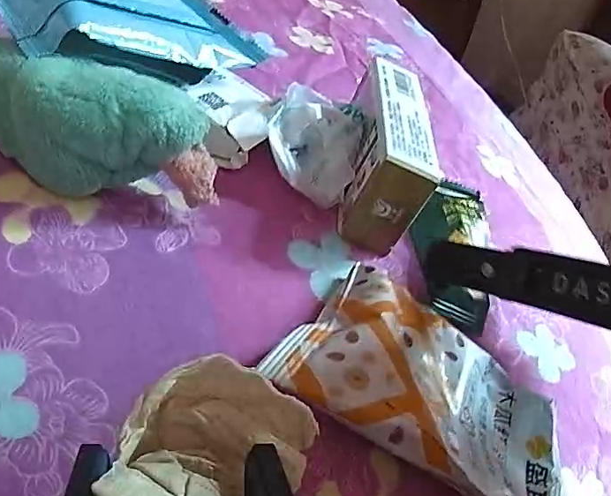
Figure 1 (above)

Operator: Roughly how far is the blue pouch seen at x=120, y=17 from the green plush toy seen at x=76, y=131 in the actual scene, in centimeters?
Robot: roughly 7.3 cm
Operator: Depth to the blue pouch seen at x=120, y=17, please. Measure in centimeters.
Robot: 21.6 cm.
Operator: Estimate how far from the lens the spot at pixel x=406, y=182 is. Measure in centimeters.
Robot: It's about 22.7 cm away.
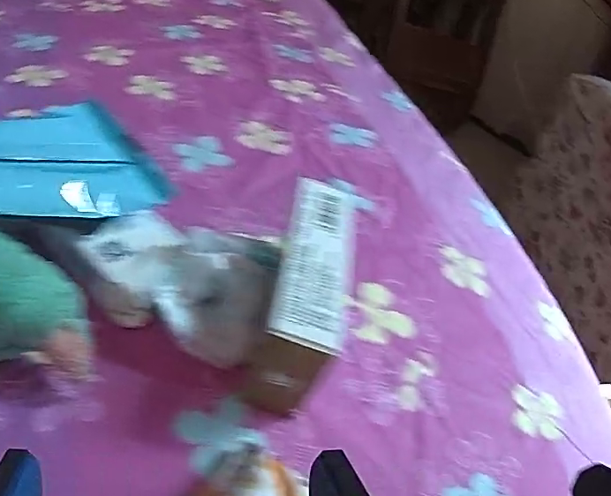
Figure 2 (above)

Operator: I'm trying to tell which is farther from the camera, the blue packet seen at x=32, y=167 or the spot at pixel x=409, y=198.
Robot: It would be the spot at pixel x=409, y=198.
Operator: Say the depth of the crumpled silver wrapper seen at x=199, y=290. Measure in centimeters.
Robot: About 23.0 cm from the camera.
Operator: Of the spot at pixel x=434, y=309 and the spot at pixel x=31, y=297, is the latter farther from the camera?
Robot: No
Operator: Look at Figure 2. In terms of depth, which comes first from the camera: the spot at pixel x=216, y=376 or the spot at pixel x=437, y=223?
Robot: The spot at pixel x=216, y=376 sits closer.
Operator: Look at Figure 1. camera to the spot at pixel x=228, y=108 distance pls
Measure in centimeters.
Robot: Maybe 25.5 cm.
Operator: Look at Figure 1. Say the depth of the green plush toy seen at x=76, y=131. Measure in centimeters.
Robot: Its depth is about 17.8 cm.
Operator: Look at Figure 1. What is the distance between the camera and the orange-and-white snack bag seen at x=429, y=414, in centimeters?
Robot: About 16.1 cm from the camera.
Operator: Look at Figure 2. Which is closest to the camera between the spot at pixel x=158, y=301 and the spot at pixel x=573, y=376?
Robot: The spot at pixel x=158, y=301, I think.
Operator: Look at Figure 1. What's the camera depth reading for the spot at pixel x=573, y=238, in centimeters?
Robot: 36.6 cm from the camera.
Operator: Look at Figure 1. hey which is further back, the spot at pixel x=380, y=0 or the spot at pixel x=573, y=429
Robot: Farther: the spot at pixel x=380, y=0
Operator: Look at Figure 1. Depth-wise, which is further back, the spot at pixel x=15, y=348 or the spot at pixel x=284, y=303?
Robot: My answer is the spot at pixel x=284, y=303.
